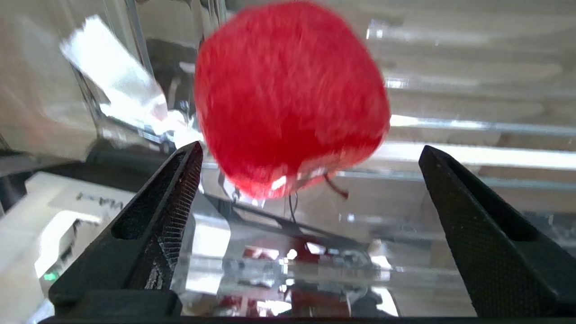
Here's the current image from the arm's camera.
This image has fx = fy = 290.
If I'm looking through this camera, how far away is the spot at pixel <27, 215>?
0.363 m
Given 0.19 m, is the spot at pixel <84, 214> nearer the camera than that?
No
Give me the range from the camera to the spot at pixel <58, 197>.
0.385 m
